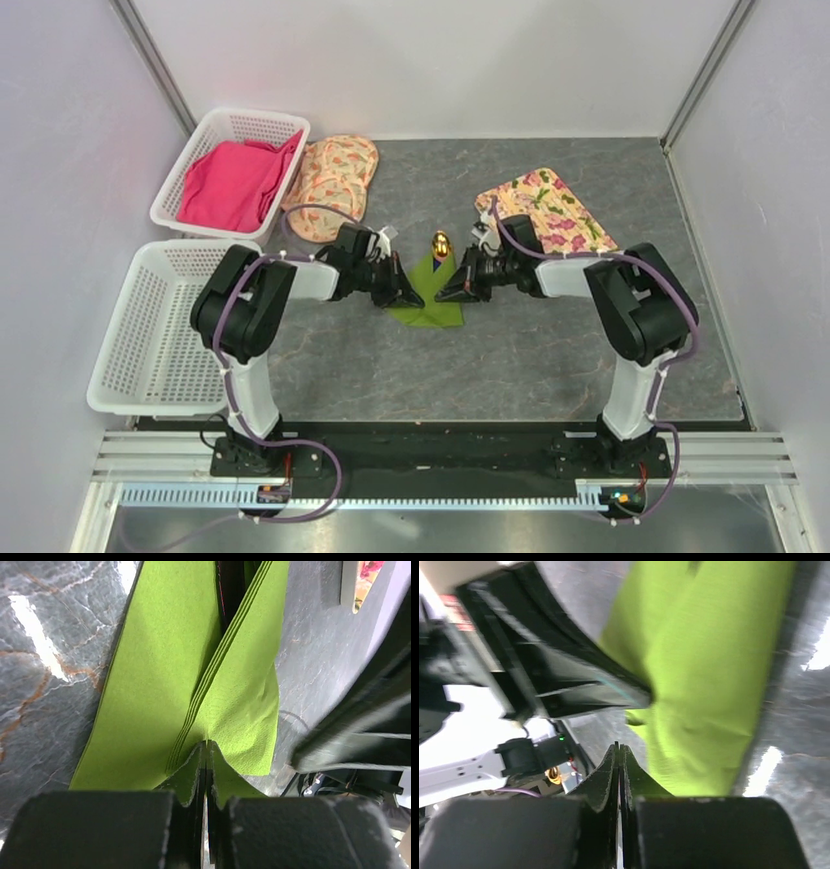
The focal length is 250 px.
distance from fingertips to the dark slender utensil near (x=226, y=596): 82 mm
